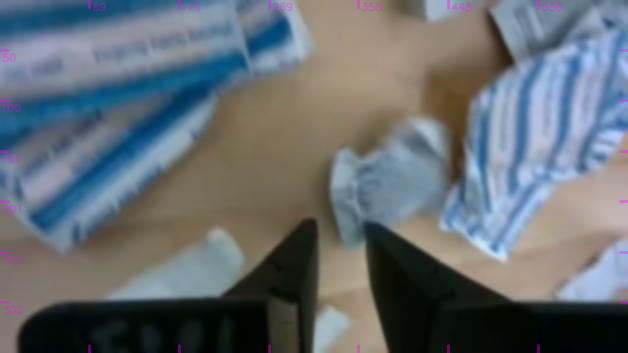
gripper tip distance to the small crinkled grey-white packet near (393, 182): 1.0 inches.
